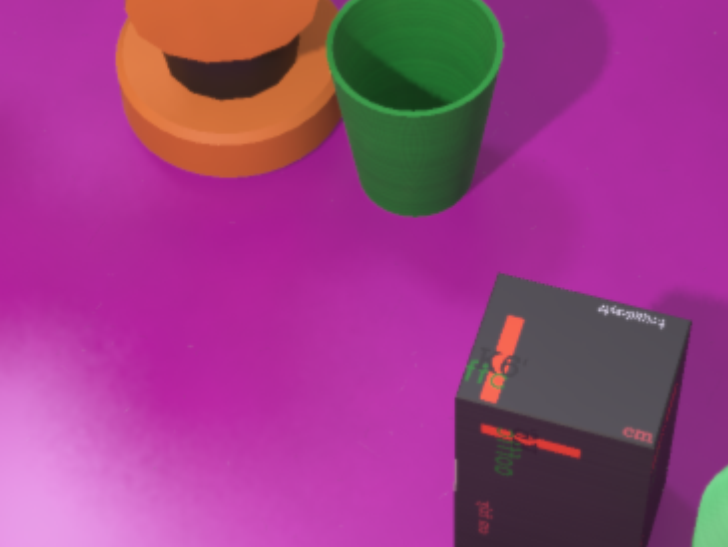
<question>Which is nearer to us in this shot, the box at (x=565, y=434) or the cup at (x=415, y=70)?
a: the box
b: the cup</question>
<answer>a</answer>
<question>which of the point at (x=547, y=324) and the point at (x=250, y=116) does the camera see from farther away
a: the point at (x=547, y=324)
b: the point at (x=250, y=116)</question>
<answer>b</answer>
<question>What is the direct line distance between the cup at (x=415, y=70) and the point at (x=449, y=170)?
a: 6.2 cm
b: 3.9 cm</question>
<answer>a</answer>
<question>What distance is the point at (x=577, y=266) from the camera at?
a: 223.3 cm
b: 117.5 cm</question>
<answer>b</answer>
